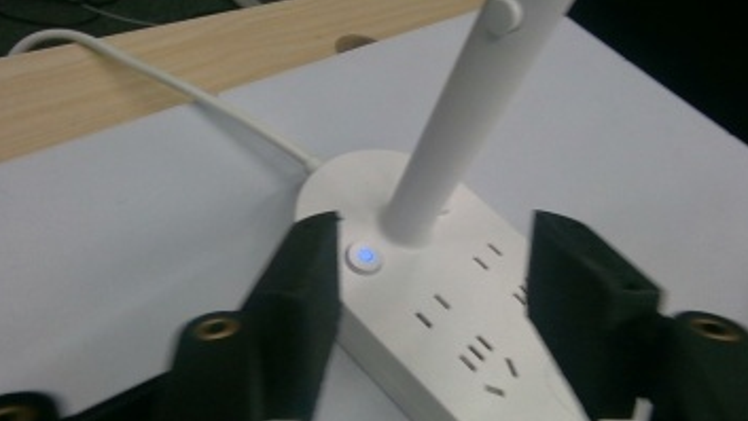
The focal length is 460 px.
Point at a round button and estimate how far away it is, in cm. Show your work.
Pixel: (501, 20)
Edges: (488, 30), (516, 2)
Size in the image = sqrt((516 - 488)^2 + (30 - 2)^2) = 40 px
Physical size ≈ 1.0 cm
Depth = focal length * physical size / size in the image = 460 * 1.0 / 40 = 11.5 cm
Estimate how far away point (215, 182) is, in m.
0.23
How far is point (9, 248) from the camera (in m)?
0.19
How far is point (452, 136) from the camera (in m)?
0.16
